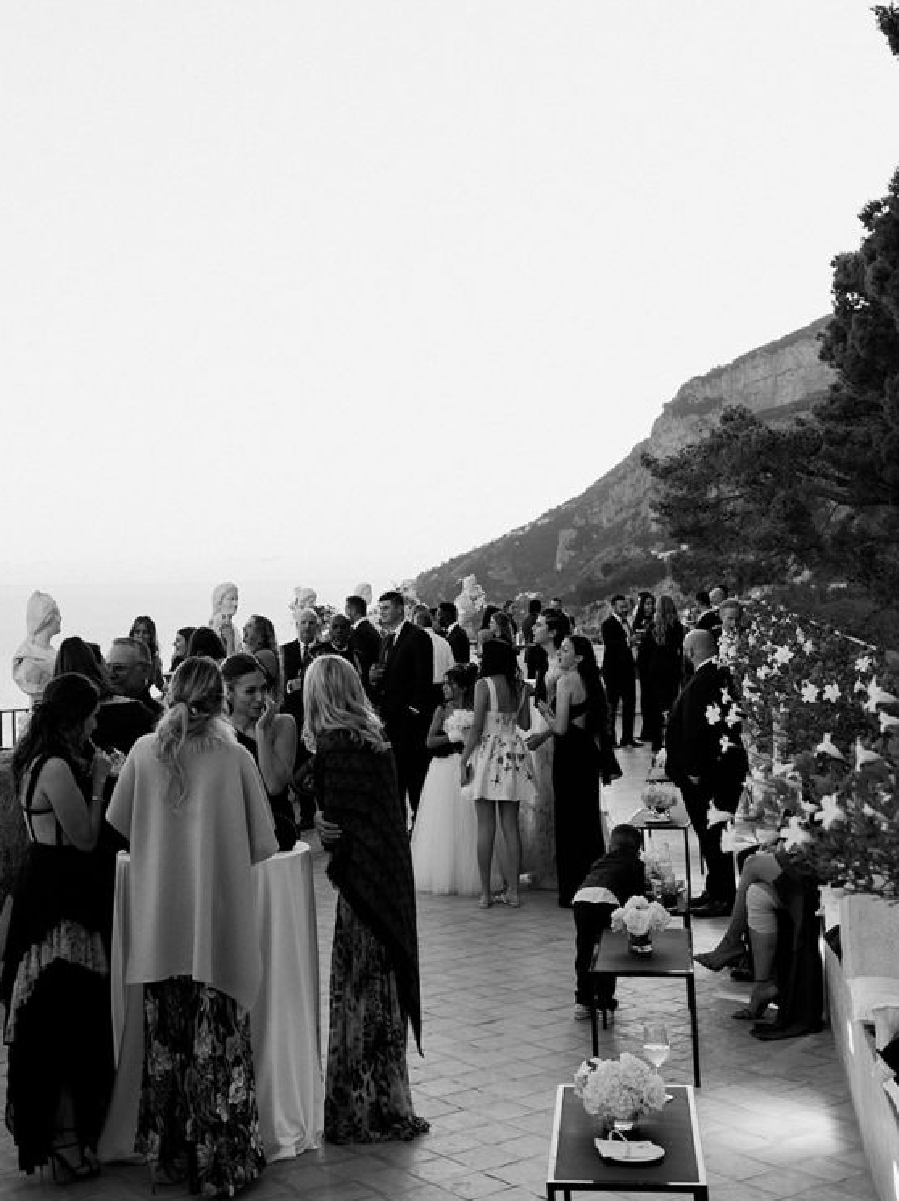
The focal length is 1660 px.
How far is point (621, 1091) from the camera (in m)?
4.723
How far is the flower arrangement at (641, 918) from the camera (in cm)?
710.9
